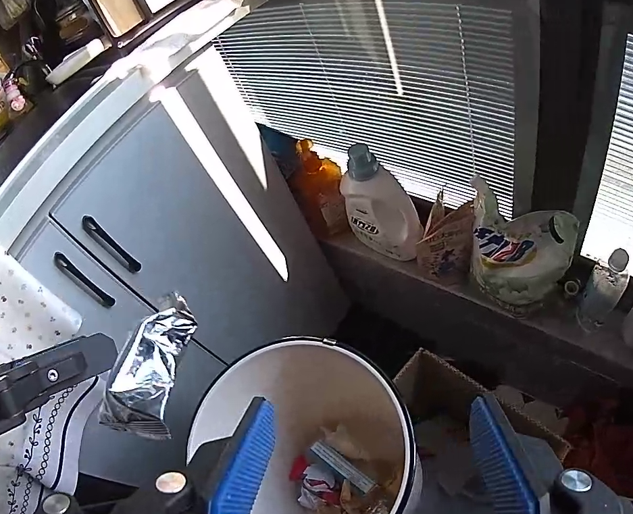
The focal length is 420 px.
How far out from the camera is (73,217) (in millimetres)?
482

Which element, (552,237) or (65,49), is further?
(65,49)

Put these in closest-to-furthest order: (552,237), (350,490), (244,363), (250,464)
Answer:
(250,464)
(244,363)
(350,490)
(552,237)

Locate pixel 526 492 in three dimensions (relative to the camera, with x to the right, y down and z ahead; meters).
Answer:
(0.041, 0.047, 0.065)

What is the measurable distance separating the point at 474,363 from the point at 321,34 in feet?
2.680

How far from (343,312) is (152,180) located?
2.232 ft

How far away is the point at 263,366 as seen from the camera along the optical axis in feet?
1.464

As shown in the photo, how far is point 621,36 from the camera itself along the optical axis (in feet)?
1.042

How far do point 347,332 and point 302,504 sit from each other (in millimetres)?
637

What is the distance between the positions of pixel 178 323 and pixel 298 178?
0.596 m

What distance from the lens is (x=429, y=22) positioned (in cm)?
48.8

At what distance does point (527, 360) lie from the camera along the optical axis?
76.6cm

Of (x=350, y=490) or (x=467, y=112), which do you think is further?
(x=467, y=112)

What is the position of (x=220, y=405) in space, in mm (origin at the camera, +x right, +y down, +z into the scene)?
(-111, 163, 436)

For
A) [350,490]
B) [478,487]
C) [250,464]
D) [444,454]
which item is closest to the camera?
[250,464]

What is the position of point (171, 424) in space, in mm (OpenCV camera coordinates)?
(-294, 319, 735)

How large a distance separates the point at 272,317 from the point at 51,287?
494 mm

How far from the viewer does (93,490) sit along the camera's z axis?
0.605 meters

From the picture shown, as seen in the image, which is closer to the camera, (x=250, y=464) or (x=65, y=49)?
(x=250, y=464)

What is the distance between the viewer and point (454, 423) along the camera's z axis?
76.1cm

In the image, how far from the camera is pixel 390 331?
110.5cm

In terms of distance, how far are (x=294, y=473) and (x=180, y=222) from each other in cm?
41.5

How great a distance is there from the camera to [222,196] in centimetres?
67.2
